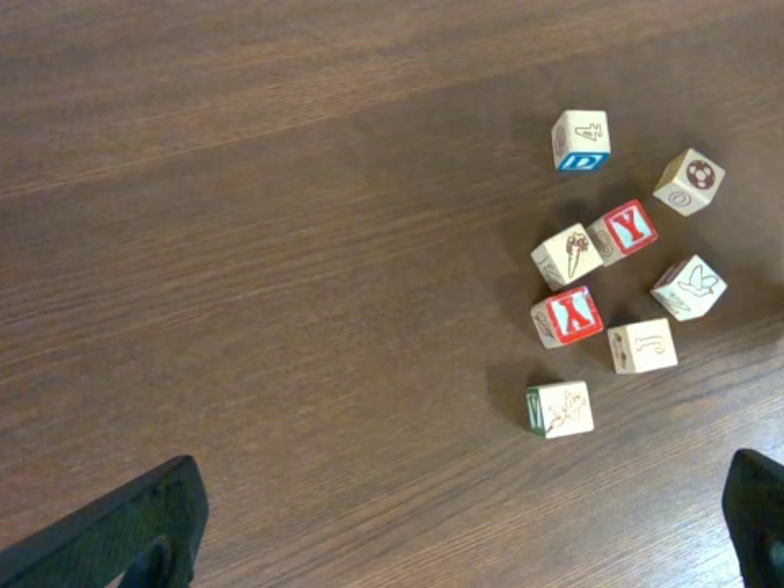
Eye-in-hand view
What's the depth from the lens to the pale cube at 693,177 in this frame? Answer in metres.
0.363 metres
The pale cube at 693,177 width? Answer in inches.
1.5 inches
